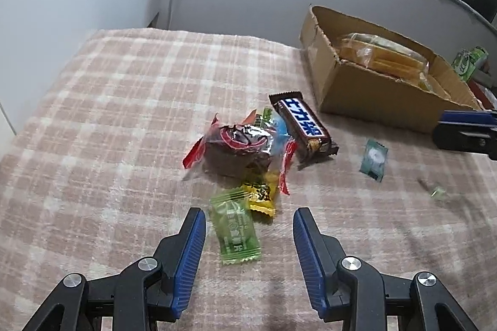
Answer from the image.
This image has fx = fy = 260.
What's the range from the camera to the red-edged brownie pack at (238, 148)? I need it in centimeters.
around 17.0 centimeters
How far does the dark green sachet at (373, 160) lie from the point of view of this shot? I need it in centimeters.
around 22.6 centimeters
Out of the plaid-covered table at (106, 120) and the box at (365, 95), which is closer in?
the plaid-covered table
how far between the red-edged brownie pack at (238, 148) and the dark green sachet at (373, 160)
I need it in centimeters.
around 13.7 centimeters
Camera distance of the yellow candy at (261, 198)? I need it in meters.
around 0.169 meters
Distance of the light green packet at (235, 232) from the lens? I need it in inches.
around 6.0 inches
